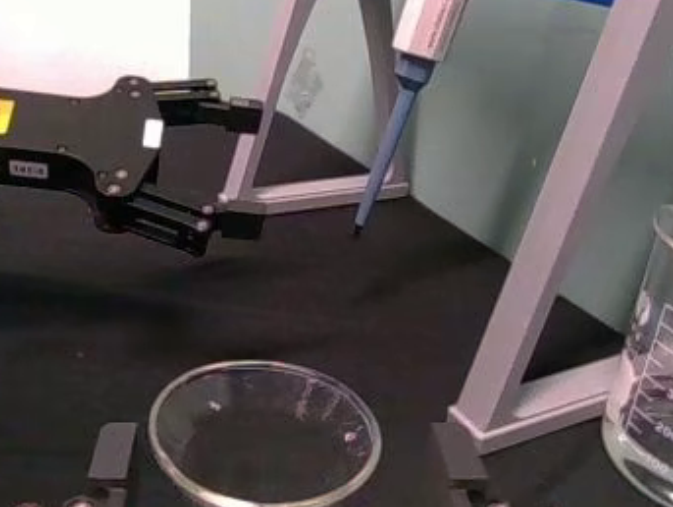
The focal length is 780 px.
estimated depth of the spot at pixel (0, 207) (cm): 56
the spot at pixel (83, 20) to the spot at pixel (128, 191) dist (cm): 78
point-to-point distance the spot at pixel (0, 207)–the spot at pixel (118, 278) (cm): 15
